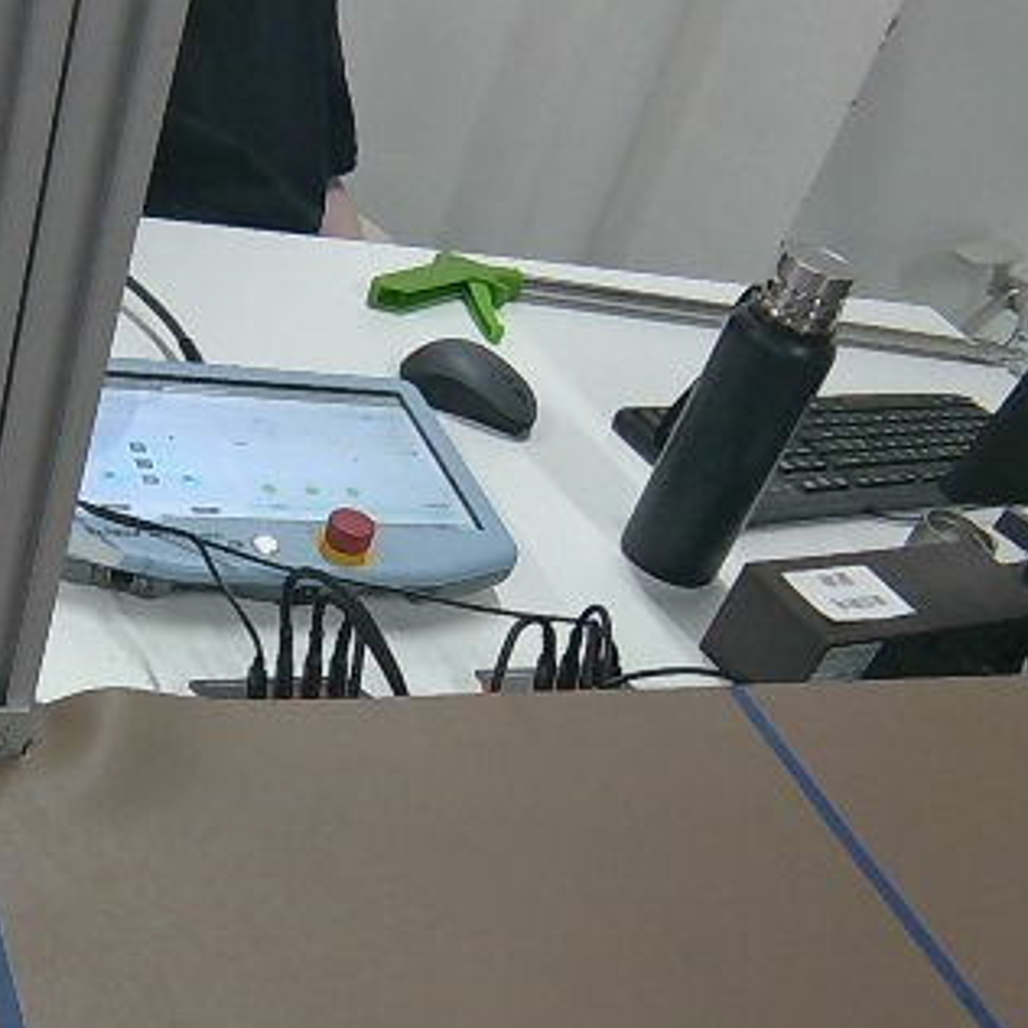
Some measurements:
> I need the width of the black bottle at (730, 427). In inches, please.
Around 2.7 inches across.
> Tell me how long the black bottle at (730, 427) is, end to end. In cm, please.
I'd say 23.0 centimeters.
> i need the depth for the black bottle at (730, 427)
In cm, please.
96.1 centimeters.
